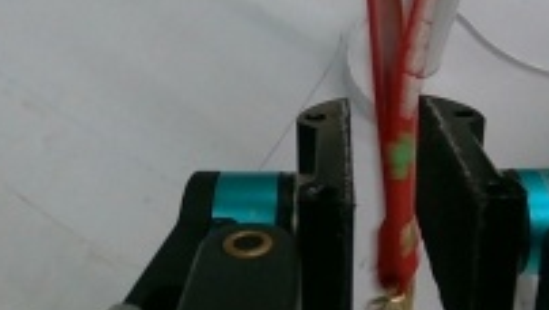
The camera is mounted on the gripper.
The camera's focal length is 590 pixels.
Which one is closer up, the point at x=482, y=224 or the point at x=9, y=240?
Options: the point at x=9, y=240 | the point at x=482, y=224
the point at x=482, y=224
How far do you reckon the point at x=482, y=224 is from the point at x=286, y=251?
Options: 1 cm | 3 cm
3 cm
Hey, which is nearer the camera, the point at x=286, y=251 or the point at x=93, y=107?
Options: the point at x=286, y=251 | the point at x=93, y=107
the point at x=286, y=251
